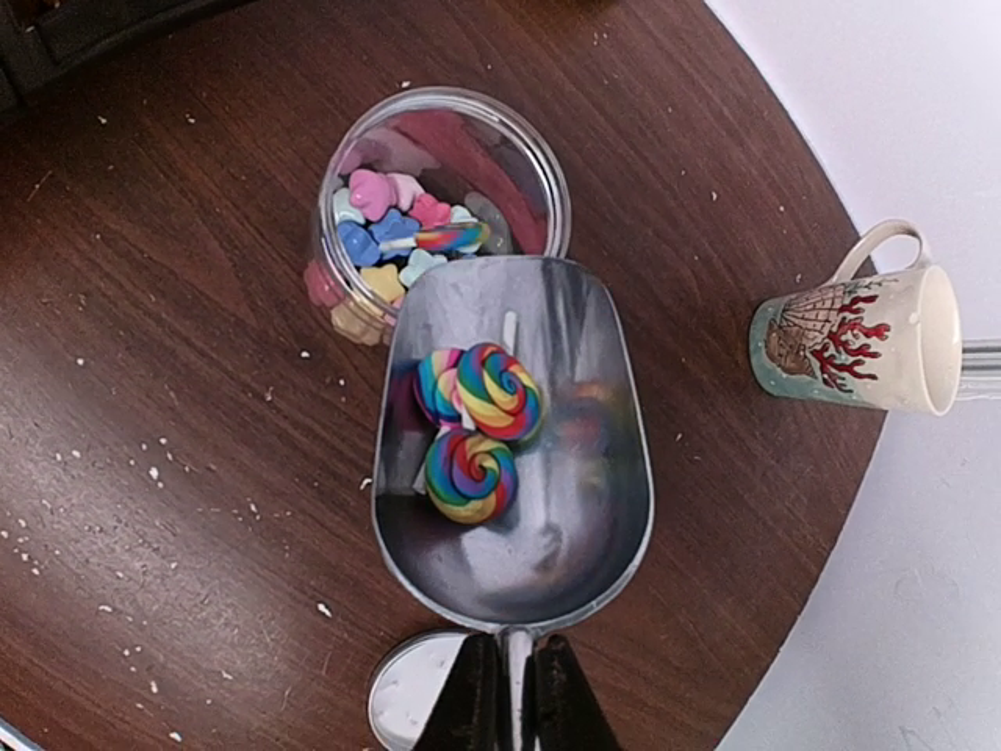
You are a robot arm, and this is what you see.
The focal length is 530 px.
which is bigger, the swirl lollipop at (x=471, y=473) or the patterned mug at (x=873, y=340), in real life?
patterned mug

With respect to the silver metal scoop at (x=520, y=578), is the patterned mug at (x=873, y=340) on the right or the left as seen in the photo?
right

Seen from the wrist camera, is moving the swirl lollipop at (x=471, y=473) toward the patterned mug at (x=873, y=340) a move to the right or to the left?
right

